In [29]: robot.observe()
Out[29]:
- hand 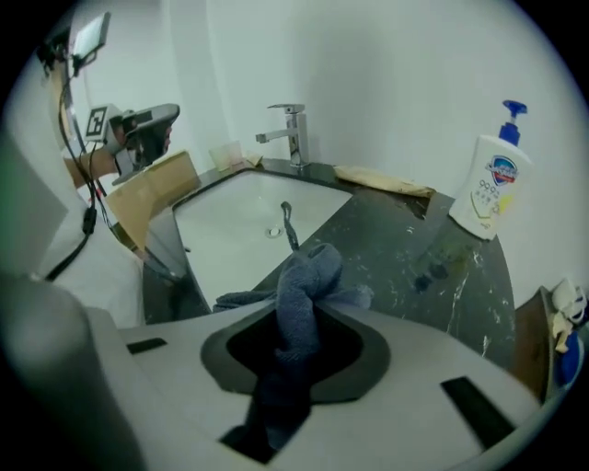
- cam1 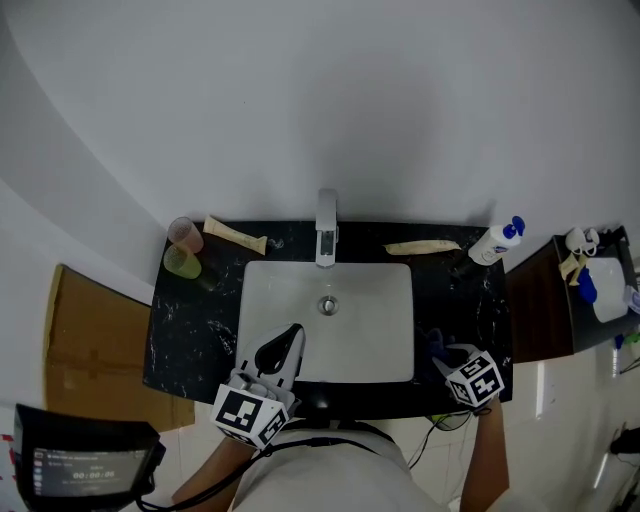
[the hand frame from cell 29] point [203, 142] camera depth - 56 cm
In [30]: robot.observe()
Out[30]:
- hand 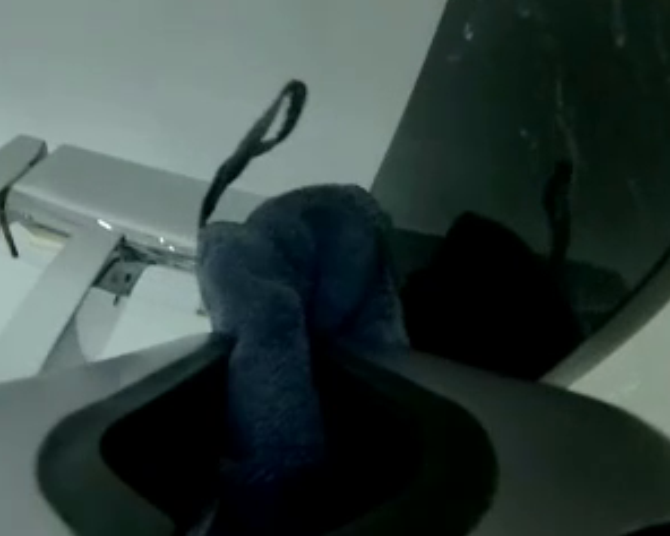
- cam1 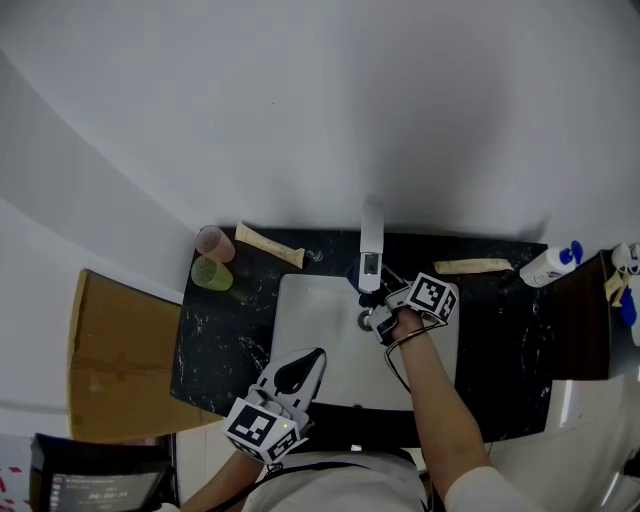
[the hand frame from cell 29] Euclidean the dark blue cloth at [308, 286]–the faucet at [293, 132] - 38 cm
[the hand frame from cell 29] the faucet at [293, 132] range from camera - 32 cm
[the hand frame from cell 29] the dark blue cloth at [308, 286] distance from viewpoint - 9 cm
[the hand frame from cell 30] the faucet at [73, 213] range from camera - 10 cm
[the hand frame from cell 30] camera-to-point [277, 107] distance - 15 cm
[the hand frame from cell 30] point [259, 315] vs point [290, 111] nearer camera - point [259, 315]
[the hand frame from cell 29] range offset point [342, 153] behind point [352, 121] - 7 cm
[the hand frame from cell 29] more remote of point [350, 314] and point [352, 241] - point [352, 241]
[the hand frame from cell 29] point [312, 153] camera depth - 42 cm
